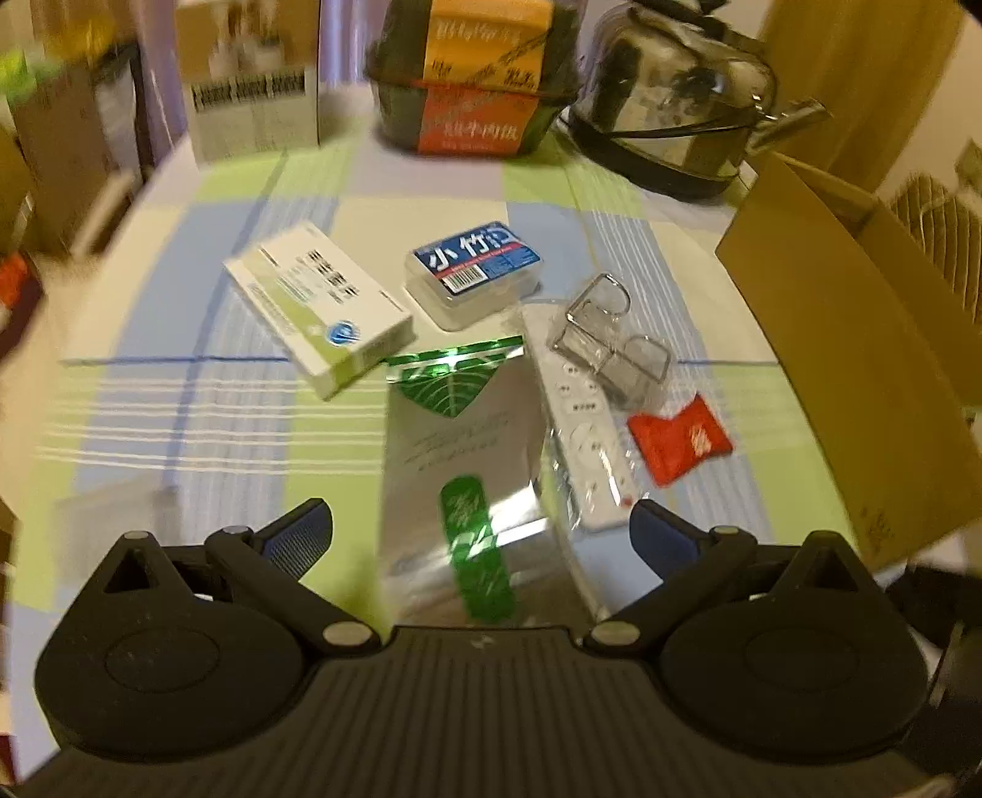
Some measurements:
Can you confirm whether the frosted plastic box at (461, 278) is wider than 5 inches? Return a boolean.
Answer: false
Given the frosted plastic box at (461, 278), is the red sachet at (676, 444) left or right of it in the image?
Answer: right
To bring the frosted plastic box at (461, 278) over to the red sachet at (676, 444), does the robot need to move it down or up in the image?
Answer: down
